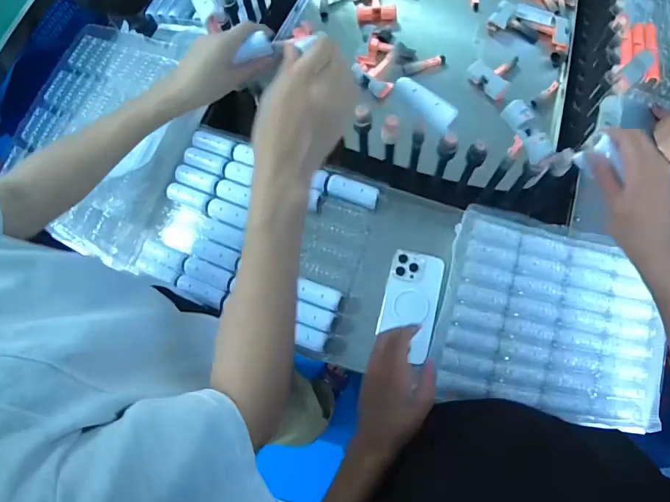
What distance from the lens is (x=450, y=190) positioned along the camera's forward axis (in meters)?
0.671

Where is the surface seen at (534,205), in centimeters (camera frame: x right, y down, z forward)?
(33.9, -7.4, 71.3)

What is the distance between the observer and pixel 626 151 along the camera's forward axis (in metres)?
0.345

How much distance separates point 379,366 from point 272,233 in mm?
220

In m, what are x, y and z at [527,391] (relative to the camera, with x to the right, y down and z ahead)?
(0.259, 0.205, 0.571)

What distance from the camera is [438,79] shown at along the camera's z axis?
74.5 cm

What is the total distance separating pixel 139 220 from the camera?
69.8 cm

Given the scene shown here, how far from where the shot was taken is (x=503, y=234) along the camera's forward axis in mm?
617

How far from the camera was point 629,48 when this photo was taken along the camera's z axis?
0.682m

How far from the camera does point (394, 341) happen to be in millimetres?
513

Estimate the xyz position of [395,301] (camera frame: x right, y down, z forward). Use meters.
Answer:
(0.087, 0.074, 0.652)

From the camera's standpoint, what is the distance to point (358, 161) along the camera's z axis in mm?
674

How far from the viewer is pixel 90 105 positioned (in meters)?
0.654
